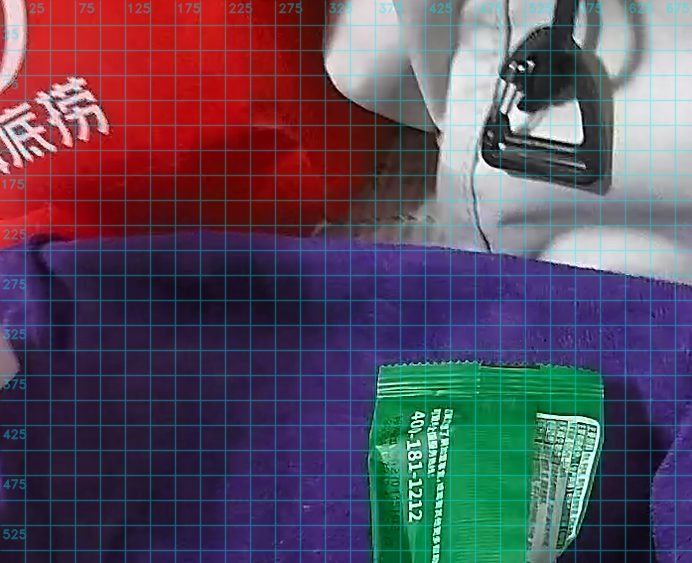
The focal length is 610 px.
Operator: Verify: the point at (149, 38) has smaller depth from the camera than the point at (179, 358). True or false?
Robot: true
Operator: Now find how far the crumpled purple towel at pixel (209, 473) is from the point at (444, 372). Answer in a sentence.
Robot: The crumpled purple towel at pixel (209, 473) lies at a distance from the point at (444, 372) of about 9.2 centimeters.
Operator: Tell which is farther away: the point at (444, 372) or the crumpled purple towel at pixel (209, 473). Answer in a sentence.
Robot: Of the pair the point at (444, 372) and the crumpled purple towel at pixel (209, 473), the one farther out is the crumpled purple towel at pixel (209, 473).
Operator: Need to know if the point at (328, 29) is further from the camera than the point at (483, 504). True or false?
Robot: true
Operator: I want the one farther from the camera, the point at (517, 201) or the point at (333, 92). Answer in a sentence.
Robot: Looking at the point at (517, 201) and the point at (333, 92), the one further back is the point at (333, 92).
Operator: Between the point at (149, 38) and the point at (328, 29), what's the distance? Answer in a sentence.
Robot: A string stretched from the point at (149, 38) to the point at (328, 29) would measure 6.0 centimeters.
